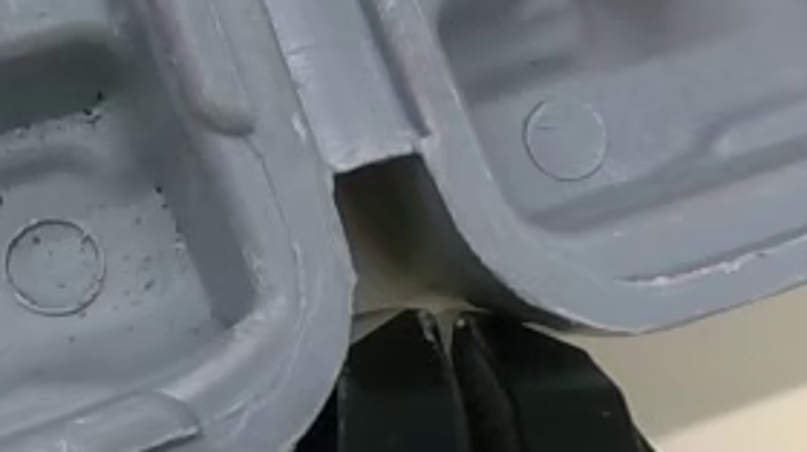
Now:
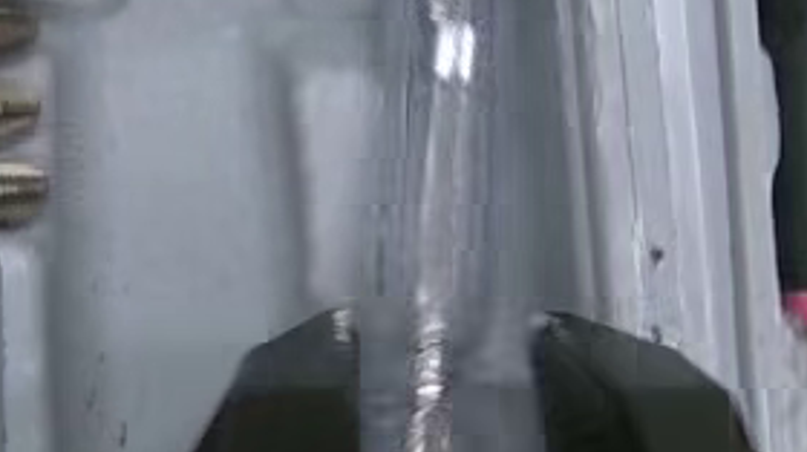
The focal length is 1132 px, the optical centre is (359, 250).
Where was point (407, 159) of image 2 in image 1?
out of view
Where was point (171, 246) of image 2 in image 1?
out of view
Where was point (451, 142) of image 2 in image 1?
out of view
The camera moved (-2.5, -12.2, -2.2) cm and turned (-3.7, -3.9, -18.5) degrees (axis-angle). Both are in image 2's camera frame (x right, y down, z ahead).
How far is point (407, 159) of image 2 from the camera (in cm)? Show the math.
Same point in image 1: out of view, so can't triangulate
Depth ≈ 10.8 cm
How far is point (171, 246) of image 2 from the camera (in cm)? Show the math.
Same point in image 1: out of view, so can't triangulate
Depth ≈ 11.1 cm
